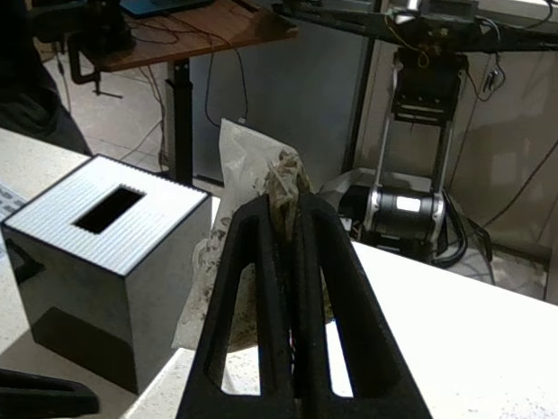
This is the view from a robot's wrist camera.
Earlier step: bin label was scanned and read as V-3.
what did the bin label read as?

The bin label read as V-3.

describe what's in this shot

A wrist-camera view shows black gripper fingers at a crumpled, stained translucent bag or sheet above a white table, beside a box with a slot in its top, with robot equipment and a wooden desk behind.

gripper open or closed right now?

Closed, or nearly so

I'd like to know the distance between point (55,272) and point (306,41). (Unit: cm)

134.9 centimetres

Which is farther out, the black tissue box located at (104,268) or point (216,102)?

Point (216,102) is more distant.

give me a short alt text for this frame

Robot gripper at work over a lab table

